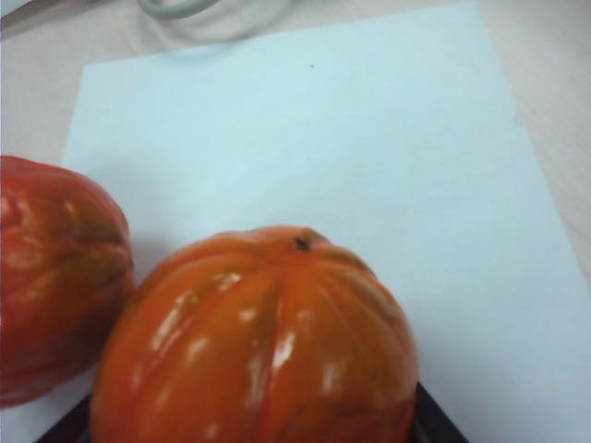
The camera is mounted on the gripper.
Which one is deeper in the image, the surface at (119, 290) or the surface at (281, 311)?
1. the surface at (281, 311)
2. the surface at (119, 290)
2. the surface at (119, 290)
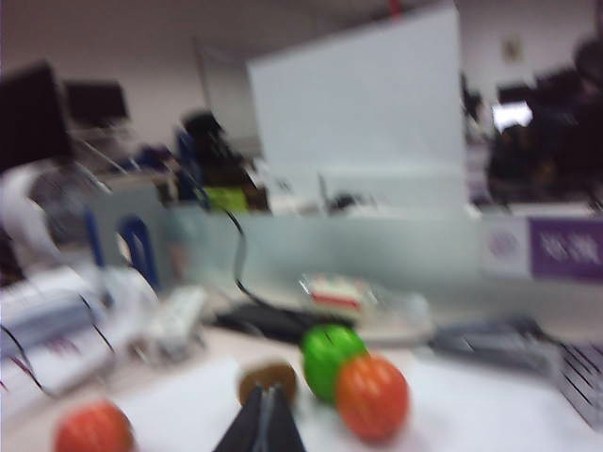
Which one is deeper in the image, the surface at (492, 217) or the surface at (529, 425)?
1. the surface at (529, 425)
2. the surface at (492, 217)
2. the surface at (492, 217)
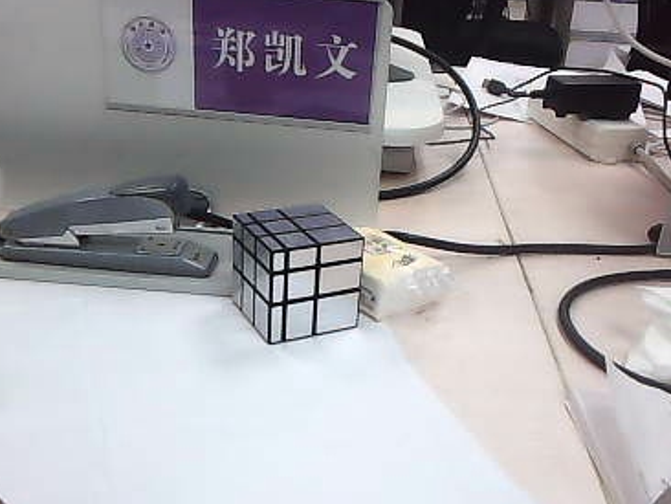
Which one is deeper in the image, the surface at (547, 32) or the surface at (629, 182)?
1. the surface at (629, 182)
2. the surface at (547, 32)
2. the surface at (547, 32)
